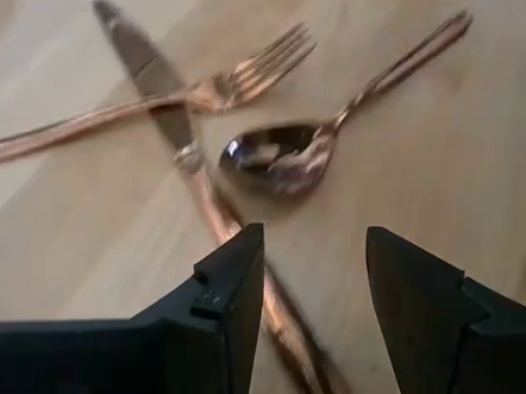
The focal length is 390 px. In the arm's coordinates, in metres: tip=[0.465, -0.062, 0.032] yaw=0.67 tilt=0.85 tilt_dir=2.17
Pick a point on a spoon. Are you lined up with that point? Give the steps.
Spoon: pixel (275, 157)
Going straight down, the gripper lands at: (307, 281)
Gap right in the image ≈ -0.013 m
Gap up in the image ≈ 0.047 m
Image right, in the arm's axes = (cos(yaw), sin(yaw)) = (cos(0.67), sin(0.67)) = (0.784, 0.621)
Image up, in the arm's axes = (-sin(yaw), cos(yaw)) = (-0.621, 0.784)
Move = gap right * image right + gap up * image up = -0.013 * (0.784, 0.621) + 0.047 * (-0.621, 0.784) = (-0.039, 0.029) m
Goal = tip + move = (0.465, -0.062) + (-0.039, 0.029) = (0.426, -0.033) m
Distance to move = sqrt((-0.039)^2 + 0.029^2) = 0.049 m
Lined up (within 0.02 m)? 0.049 >= 0.02, so no
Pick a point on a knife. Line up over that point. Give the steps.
Knife: pixel (314, 374)
Going straight down, the gripper lands at: (307, 281)
Gap right in the image ≈ 0.001 m
Gap up in the image ≈ -0.030 m
Image right, in the arm's axes = (cos(yaw), sin(yaw)) = (cos(0.67), sin(0.67)) = (0.784, 0.621)
Image up, in the arm's axes = (-sin(yaw), cos(yaw)) = (-0.621, 0.784)
Move = gap right * image right + gap up * image up = 0.001 * (0.784, 0.621) + (-0.030) * (-0.621, 0.784) = (0.019, -0.023) m
Goal = tip + move = (0.465, -0.062) + (0.019, -0.023) = (0.484, -0.085) m
Distance to move = sqrt(0.019^2 + (-0.023)^2) = 0.030 m
Lined up before moving (within 0.02 m)? 0.030 >= 0.02, so no
